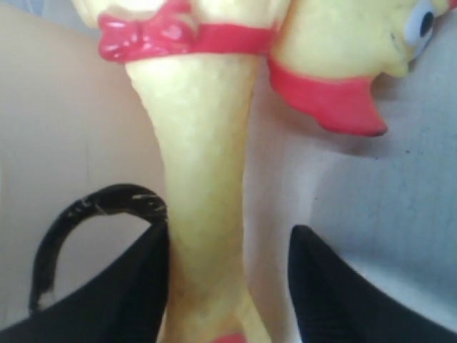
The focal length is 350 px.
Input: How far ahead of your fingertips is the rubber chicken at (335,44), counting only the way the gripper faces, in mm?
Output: 7 mm.
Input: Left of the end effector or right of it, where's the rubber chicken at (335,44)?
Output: Right.
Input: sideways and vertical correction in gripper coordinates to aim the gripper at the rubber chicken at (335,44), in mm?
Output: 30 mm to the right / 66 mm up.
